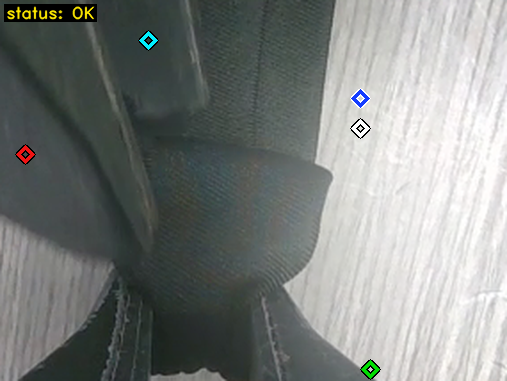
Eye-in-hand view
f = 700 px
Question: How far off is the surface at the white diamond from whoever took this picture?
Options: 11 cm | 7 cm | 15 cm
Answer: 15 cm

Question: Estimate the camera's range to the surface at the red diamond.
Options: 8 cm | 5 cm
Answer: 8 cm

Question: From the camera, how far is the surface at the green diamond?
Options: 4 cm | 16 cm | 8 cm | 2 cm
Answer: 16 cm

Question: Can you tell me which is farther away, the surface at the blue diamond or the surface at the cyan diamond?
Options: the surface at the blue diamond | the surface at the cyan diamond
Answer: the surface at the blue diamond

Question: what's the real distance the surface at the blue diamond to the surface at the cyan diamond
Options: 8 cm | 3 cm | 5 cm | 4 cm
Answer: 5 cm

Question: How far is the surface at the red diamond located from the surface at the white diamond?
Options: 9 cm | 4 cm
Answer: 9 cm

